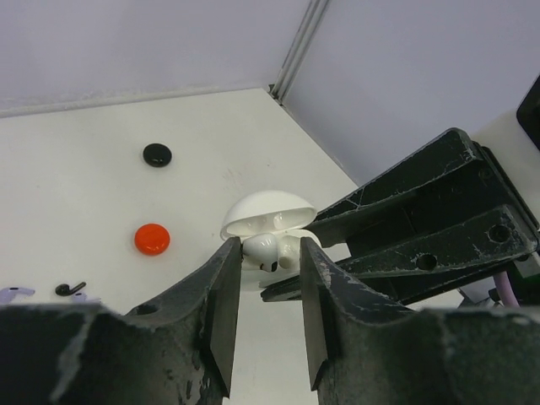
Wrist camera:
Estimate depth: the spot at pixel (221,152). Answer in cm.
Close to 66.8 cm.
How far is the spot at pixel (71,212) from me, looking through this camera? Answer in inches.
It's about 18.4 in away.
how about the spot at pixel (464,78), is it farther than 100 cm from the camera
No.
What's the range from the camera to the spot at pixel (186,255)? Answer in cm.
The spot at pixel (186,255) sits about 49.6 cm away.
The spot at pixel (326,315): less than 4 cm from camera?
No.
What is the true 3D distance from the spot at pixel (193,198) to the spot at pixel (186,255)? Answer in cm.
Roughly 11.3 cm in a straight line.
